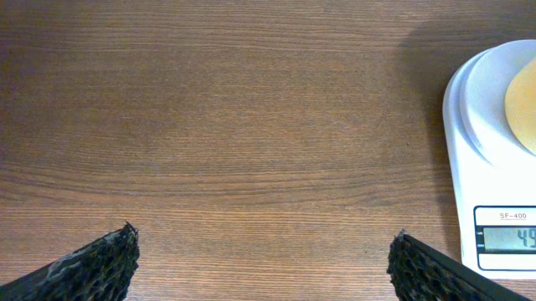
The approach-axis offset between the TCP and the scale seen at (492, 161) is 14.2 centimeters.
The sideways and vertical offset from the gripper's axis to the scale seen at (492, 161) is 20.1 centimeters right and 4.3 centimeters down.
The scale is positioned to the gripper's right.
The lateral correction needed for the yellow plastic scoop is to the right.
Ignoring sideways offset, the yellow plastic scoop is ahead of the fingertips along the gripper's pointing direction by 13.9 centimeters.
